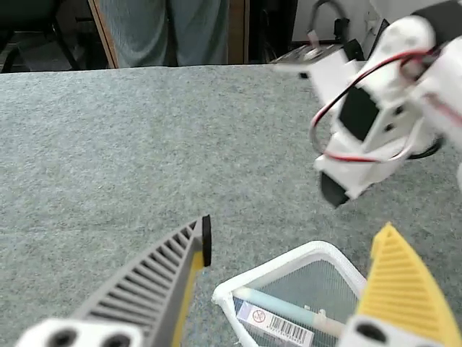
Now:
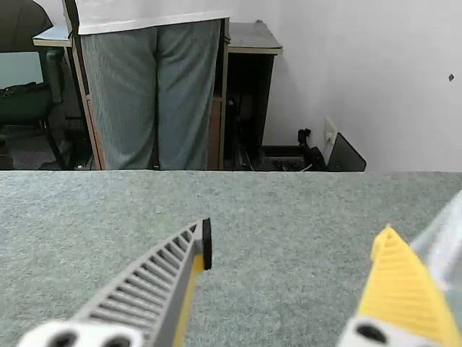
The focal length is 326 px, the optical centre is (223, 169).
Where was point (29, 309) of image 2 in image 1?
[41, 222]
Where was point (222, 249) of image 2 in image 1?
[249, 155]
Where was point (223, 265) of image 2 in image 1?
[250, 173]
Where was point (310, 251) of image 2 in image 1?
hidden
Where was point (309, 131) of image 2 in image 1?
[347, 20]
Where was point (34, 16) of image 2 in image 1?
out of view
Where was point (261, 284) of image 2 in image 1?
[295, 193]
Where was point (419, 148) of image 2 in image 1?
out of view
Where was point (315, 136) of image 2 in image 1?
[355, 28]
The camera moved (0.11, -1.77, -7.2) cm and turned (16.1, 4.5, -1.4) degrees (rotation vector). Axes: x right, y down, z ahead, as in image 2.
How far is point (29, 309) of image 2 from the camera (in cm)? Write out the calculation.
Same point in image 1: (41, 222)
Lens distortion: small
Without the rotation = (41, 222) rotated by (-16.1, -4.5, 1.4) degrees = (-16, 323)
Disparity in x = -16 − 29 = -45 px
Pixels from centre = -16 − 223 = -239 px
Depth = (focal length × move right − pixels from centre × move ahead) ÷ disparity = (326 × 0.11 − (-239) × (-7.2)) ÷ (-45) = (35.86 − 1720.8) ÷ (-45) = -1684.94 ÷ (-45) = 37.4 cm
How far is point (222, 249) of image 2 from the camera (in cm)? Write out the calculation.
Same point in image 1: (249, 155)
Lens distortion: small
Without the rotation = (249, 155) rotated by (-16.1, -4.5, 1.4) degrees = (223, 248)
Disparity in x = 223 − 222 = 1 px, too small to triangulate
Estimated depth ≈ 46.7 cm
